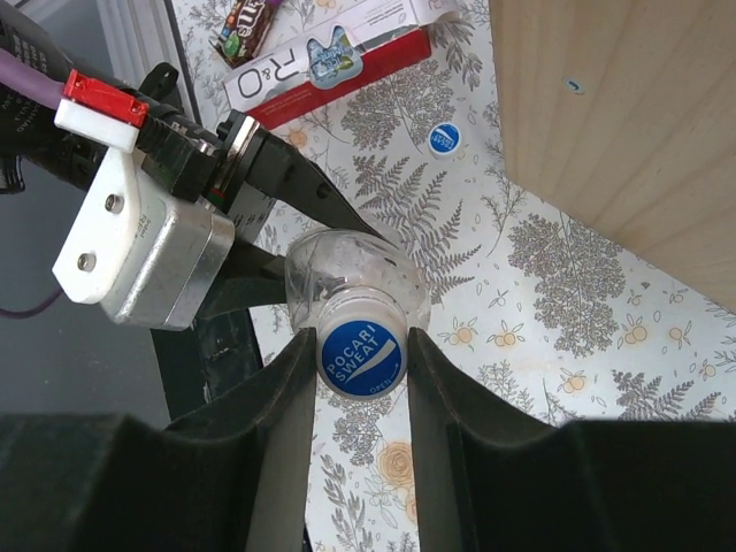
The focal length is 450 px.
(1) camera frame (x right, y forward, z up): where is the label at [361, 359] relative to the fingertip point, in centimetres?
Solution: (-0.1, -1.1, -0.5)
